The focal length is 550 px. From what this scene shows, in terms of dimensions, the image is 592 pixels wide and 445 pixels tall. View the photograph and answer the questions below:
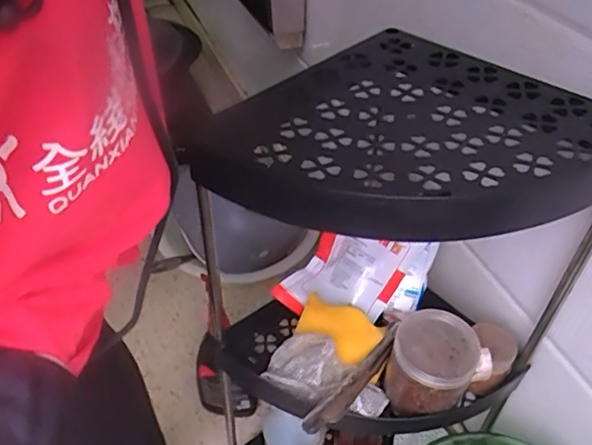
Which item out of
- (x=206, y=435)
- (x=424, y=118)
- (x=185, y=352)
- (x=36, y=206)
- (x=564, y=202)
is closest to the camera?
(x=36, y=206)

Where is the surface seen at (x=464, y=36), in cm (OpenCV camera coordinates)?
(18.2, -20.1, 60.0)

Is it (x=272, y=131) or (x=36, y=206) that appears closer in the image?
(x=36, y=206)

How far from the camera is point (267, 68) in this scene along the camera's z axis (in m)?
1.241

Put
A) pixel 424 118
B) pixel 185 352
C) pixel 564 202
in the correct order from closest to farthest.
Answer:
pixel 564 202 < pixel 424 118 < pixel 185 352

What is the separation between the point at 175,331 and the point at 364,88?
702mm

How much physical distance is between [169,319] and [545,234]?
70.4cm

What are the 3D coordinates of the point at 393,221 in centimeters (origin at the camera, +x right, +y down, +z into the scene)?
(6.6, -0.1, 37.3)

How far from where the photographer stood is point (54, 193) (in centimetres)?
19.1

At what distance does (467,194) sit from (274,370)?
32.0 centimetres

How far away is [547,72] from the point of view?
0.485 metres

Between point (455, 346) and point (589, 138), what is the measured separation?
0.244 m

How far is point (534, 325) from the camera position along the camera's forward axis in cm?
59.8

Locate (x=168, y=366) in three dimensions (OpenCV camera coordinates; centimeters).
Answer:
(-22.2, 24.9, 96.1)

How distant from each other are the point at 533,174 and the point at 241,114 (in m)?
0.212

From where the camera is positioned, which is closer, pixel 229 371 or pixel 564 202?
pixel 564 202

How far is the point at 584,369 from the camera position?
0.541 meters

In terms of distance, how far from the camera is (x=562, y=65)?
459 mm

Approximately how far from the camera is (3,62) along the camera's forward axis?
0.470 ft

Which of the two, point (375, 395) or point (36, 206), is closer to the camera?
point (36, 206)

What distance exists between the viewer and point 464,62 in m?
0.468

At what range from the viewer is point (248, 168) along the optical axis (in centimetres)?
39.3

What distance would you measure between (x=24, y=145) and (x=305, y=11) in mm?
813
